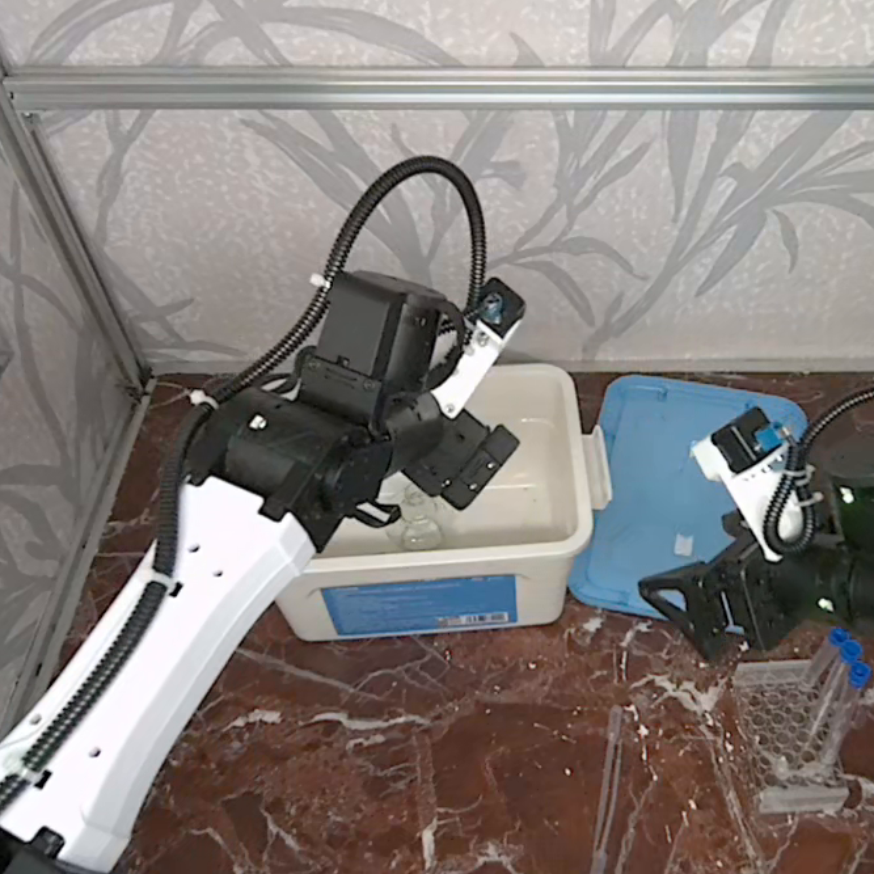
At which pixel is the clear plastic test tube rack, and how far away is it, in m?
(799, 756), 0.894 m
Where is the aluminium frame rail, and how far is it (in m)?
(26, 91), 0.955 m
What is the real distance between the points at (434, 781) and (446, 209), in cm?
61.9
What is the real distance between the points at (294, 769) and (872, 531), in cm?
61.7
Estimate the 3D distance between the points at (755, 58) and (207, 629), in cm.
79.1
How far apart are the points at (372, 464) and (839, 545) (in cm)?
29.0
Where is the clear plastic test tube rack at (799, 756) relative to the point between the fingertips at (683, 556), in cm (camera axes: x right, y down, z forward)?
13.3, 20.5, 18.1
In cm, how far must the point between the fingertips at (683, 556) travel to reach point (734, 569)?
10.7
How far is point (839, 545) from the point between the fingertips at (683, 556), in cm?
14.2
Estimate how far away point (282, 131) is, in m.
1.021
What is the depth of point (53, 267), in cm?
110.3
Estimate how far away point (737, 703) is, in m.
0.945
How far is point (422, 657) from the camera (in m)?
0.980
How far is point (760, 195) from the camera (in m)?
1.096
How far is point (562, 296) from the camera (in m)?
1.205
